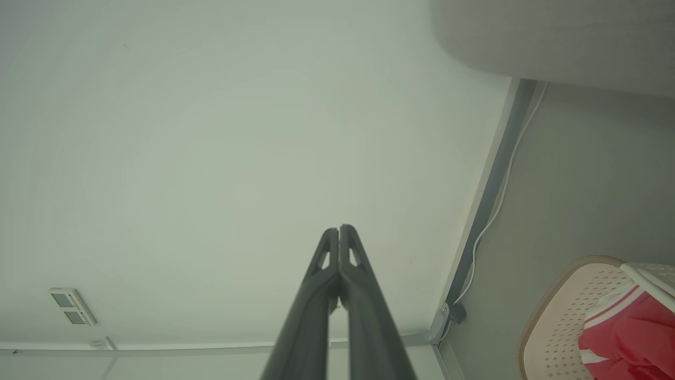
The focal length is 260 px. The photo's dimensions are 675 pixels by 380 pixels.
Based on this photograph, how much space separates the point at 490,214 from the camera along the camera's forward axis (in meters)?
0.772

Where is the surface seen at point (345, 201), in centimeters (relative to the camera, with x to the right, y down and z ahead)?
(2.3, -2.4, 72.3)

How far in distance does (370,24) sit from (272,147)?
0.336m

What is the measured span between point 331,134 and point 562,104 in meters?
0.503

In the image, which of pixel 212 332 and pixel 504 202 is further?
pixel 212 332

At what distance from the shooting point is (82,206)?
653mm

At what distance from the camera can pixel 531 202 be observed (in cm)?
62.3

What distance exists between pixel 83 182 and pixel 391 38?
797mm

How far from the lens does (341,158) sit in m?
0.658

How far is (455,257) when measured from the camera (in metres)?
0.860

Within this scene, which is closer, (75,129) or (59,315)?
(75,129)

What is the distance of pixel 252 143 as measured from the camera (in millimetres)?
619

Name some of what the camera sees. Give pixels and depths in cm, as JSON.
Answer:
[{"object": "basket", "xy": [559, 316], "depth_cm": 42.2}]

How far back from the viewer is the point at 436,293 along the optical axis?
94.8 centimetres

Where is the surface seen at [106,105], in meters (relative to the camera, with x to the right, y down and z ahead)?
(-0.497, -0.226, 0.545)

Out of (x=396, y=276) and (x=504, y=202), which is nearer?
(x=504, y=202)

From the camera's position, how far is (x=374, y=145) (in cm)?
65.0

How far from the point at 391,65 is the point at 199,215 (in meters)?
0.604
